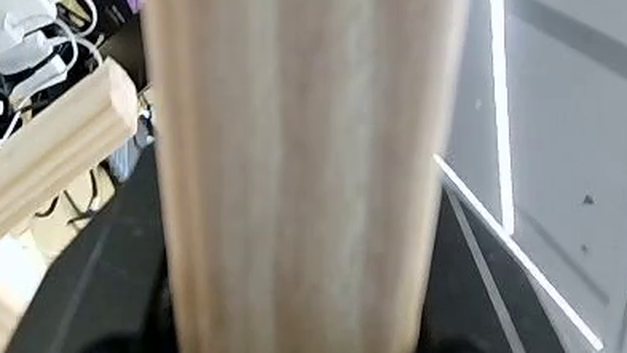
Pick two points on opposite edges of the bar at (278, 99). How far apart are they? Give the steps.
Physical size ≈ 3.3 cm
Edge pixels: (157, 99), (450, 99)
Size in pixels = 450 − 157 = 293 px
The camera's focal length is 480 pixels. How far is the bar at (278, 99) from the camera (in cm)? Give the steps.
Distance from the camera = focal length × physical size ÷ size in pixels = 480 × 3.3 ÷ 293 = 5.4 cm
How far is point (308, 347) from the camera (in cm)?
5.8
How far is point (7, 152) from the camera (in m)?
0.16
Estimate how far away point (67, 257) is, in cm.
6.1
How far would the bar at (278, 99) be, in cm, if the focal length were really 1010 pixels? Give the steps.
Distance from the camera = focal length × physical size ÷ size in pixels = 1010 × 3.3 ÷ 293 = 11.4 cm
